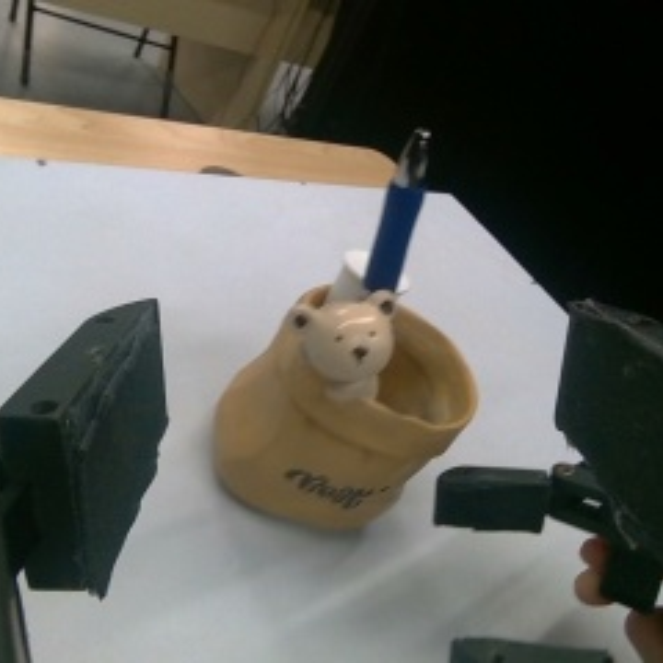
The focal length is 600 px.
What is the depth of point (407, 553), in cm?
26.3
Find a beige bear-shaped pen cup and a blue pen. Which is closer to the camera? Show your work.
Beige bear-shaped pen cup: pixel (332, 426), depth ≈ 20.5 cm
Blue pen: pixel (404, 191), depth ≈ 17.8 cm
Compare the depths: 17.8 < 20.5
Closer: blue pen
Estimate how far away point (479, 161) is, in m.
1.24
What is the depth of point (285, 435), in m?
0.21
